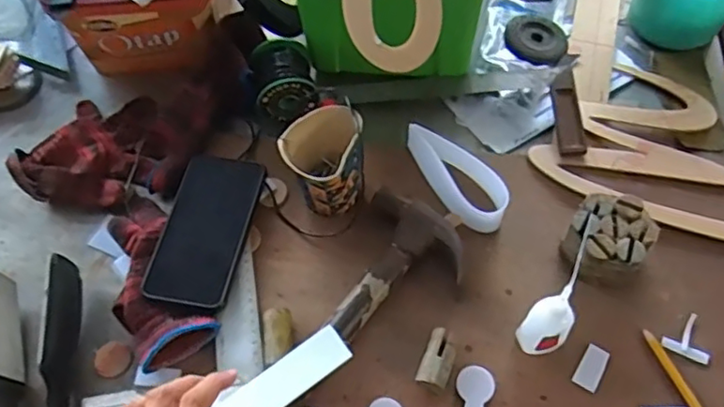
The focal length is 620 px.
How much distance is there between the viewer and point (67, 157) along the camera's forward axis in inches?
26.88

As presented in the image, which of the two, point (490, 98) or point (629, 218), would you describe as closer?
point (629, 218)

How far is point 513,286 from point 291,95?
30.6cm

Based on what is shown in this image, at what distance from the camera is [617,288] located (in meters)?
0.573

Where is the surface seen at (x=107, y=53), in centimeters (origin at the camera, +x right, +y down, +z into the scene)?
(-30.2, -17.8, 73.6)

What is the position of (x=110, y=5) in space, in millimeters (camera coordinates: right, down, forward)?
(-272, -215, 670)

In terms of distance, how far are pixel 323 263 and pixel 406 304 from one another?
0.092 m

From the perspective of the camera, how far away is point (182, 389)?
1.456 ft

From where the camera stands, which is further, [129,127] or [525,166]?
[129,127]

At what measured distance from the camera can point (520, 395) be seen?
0.529 metres

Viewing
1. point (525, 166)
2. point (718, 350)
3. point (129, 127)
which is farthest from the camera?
point (129, 127)

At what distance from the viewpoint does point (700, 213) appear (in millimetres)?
611

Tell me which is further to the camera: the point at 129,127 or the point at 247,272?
the point at 129,127

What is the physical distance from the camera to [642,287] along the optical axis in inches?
22.57

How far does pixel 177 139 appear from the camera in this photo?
67.1 cm

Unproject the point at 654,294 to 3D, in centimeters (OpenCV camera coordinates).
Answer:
(26.8, 8.4, 56.9)

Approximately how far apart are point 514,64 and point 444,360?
0.370 metres

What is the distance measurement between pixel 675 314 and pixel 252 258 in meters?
0.393

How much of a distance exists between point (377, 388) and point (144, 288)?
229mm

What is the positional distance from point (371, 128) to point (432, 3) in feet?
0.600

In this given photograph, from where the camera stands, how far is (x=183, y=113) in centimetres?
66.9

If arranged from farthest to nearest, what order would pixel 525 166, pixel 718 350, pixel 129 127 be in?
pixel 129 127, pixel 525 166, pixel 718 350

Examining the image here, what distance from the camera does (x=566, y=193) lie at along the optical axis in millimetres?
631
